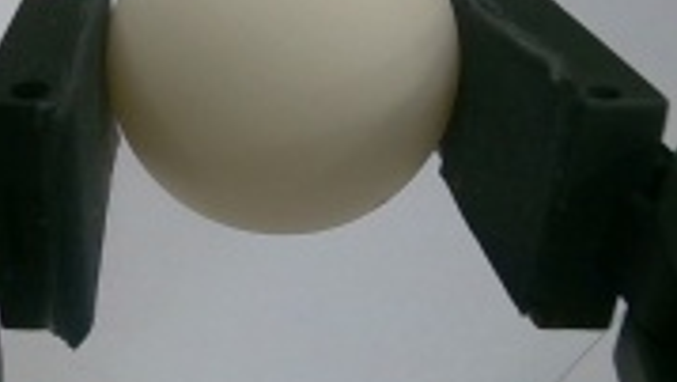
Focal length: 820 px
sensor-to-spot at x=421, y=35 distance: 0.102 meters
depth of the spot at x=168, y=51: 0.098 meters
deeper of the white ball @ x=285, y=58 and the spot at x=455, y=349: the spot at x=455, y=349
the spot at x=478, y=47 depth estimate: 0.103 meters
the spot at x=342, y=160 depth (from camera): 0.102 meters
the spot at x=504, y=88 distance from viewpoint: 0.097 meters
the spot at x=20, y=47 depth estimate: 0.087 meters
